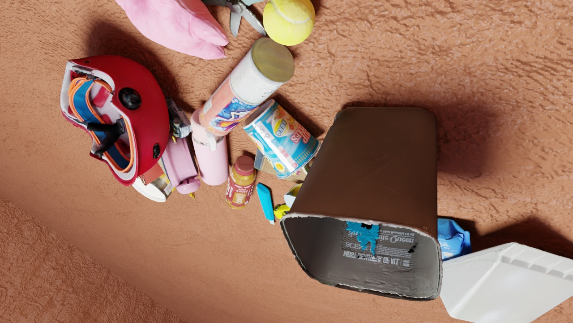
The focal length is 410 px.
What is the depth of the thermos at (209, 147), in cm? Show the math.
Opposite edges: (198, 109), (210, 185)
Physical span across the view ≈ 15.6 cm
Span in the image = √((210 − 198)² + (185 − 109)²) = 77 px
Distance = focal length × physical span ÷ span in the image = 410 × 15.6 ÷ 77 = 83.1 cm
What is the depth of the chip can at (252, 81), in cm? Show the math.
Opposite edges: (284, 45), (212, 133)
Physical span across the view ≈ 18.2 cm
Span in the image = √((284 − 212)² + (133 − 45)²) = 114 px
Distance = focal length × physical span ÷ span in the image = 410 × 18.2 ÷ 114 = 65.5 cm
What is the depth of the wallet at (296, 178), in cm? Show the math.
Opposite edges: (254, 161), (308, 171)
Physical span across the view ≈ 10.8 cm
Span in the image = √((308 − 254)² + (171 − 161)²) = 55 px
Distance = focal length × physical span ÷ span in the image = 410 × 10.8 ÷ 55 = 80.5 cm
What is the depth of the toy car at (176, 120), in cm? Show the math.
Opposite edges: (171, 98), (179, 138)
Physical span across the view ≈ 8.0 cm
Span in the image = √((179 − 171)² + (138 − 98)²) = 41 px
Distance = focal length × physical span ÷ span in the image = 410 × 8.0 ÷ 41 = 80.0 cm
